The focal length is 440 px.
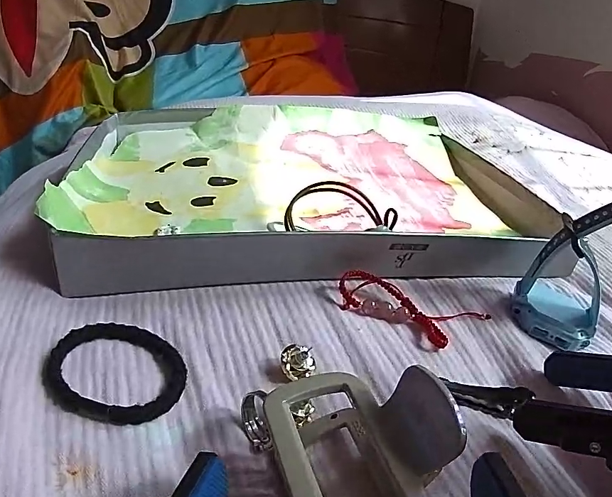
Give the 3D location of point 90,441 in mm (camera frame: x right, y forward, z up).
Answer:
(-73, 121, -59)

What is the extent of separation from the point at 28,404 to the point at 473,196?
38.1cm

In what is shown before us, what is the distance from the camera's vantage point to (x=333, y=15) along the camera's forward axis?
146.0 centimetres

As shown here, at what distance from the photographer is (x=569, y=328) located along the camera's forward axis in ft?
0.71

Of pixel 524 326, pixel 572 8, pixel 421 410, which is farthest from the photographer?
pixel 572 8

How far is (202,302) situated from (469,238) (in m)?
0.15

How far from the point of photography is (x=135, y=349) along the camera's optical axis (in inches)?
6.57

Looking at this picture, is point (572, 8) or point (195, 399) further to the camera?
point (572, 8)

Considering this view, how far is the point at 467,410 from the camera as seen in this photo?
0.16 metres

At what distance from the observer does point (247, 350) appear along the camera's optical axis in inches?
6.96

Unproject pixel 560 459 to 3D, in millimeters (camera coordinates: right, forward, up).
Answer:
(105, 142, -83)

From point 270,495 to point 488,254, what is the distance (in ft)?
0.63

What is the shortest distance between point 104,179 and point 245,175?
11.1 cm

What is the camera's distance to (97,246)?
0.18 meters

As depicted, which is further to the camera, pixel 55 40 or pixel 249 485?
pixel 55 40

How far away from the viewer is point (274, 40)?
4.344ft

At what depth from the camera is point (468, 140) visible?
1.650 ft

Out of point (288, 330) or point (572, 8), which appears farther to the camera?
point (572, 8)

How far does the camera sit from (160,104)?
3.755 ft

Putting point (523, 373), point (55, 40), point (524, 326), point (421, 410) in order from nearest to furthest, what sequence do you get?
1. point (421, 410)
2. point (523, 373)
3. point (524, 326)
4. point (55, 40)

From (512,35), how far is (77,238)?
6.060ft

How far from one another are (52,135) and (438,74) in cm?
146.5

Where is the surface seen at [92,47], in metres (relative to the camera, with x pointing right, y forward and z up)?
(-0.624, 1.081, 0.622)
